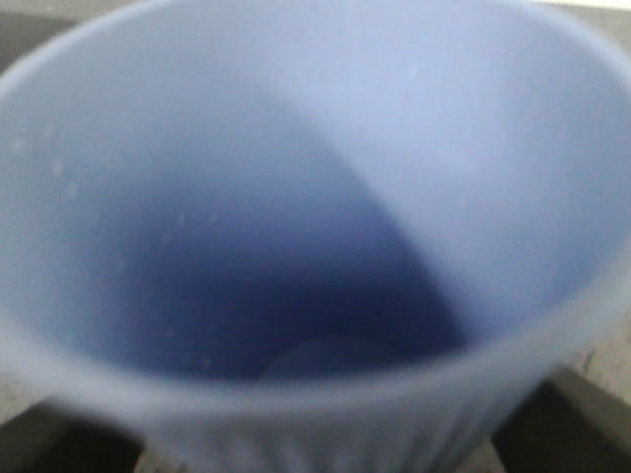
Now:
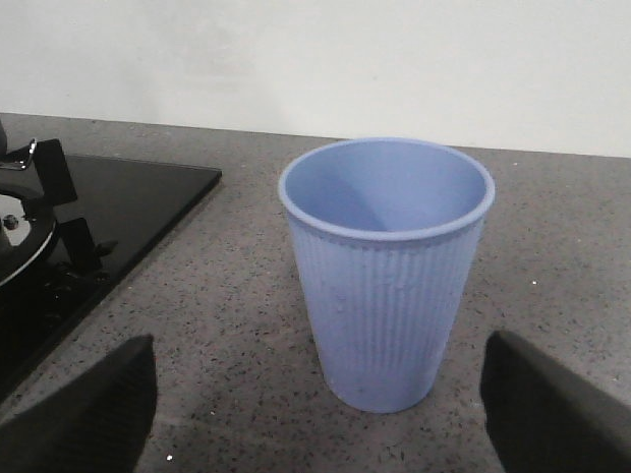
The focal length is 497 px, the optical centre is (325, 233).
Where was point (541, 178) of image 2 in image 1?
out of view
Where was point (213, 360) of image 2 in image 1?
hidden
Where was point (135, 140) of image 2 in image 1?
out of view
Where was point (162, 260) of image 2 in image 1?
hidden
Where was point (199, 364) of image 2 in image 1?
hidden
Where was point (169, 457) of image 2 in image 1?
out of view
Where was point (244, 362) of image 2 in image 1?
hidden
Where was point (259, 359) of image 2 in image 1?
hidden
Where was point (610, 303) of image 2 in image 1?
out of view
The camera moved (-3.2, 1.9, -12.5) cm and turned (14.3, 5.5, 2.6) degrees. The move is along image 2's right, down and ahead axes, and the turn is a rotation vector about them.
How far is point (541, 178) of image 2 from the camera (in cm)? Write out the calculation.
Same point in image 1: out of view, so can't triangulate
Depth ≈ 41.1 cm
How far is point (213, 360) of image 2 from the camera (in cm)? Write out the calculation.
Same point in image 1: hidden, so can't triangulate
Depth ≈ 26.2 cm
